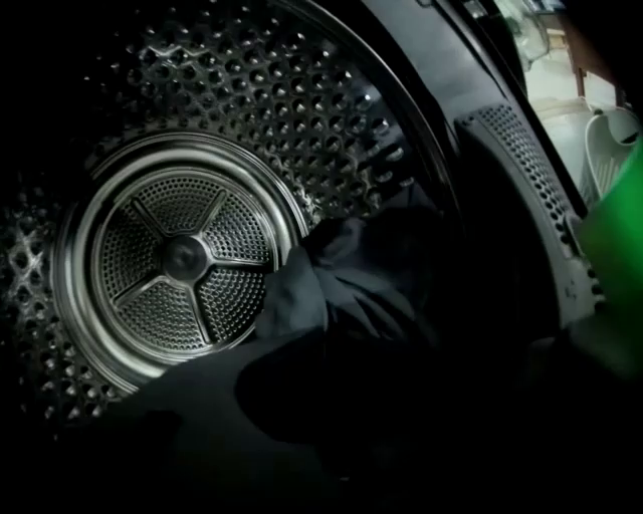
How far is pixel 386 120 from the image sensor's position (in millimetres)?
175

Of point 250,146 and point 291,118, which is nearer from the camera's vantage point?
point 291,118

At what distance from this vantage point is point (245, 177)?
321 millimetres

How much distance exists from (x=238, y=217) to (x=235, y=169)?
11.8cm

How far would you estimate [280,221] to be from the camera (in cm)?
37.1

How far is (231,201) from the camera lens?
32.2 cm

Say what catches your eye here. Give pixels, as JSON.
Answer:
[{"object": "dark garment", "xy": [332, 292]}]

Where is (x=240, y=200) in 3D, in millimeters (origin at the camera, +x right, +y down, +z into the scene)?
(-202, -139, 337)

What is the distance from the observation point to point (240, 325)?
0.968ft

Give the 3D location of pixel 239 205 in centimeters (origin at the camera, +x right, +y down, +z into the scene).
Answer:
(-20.2, -12.5, 33.4)

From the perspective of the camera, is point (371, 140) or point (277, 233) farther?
point (277, 233)

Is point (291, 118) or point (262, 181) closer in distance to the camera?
point (291, 118)

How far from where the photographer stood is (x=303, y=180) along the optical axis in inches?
13.75

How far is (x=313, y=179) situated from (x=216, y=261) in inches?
11.32

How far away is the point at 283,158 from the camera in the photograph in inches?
12.51

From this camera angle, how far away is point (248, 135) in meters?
0.271

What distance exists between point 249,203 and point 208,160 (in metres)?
0.145

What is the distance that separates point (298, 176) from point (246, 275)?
10.63 inches
